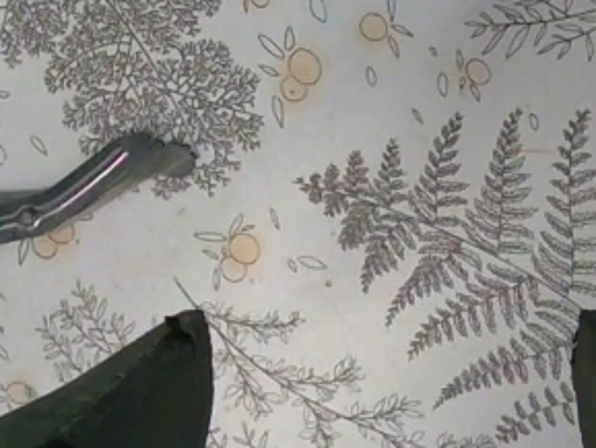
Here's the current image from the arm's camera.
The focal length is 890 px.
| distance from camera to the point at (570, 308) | 26.7 centimetres |
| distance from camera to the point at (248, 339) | 29.1 centimetres |
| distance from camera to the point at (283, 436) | 29.4 centimetres |
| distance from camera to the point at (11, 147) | 29.7 centimetres |
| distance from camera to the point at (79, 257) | 29.8 centimetres |
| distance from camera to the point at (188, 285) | 29.2 centimetres |
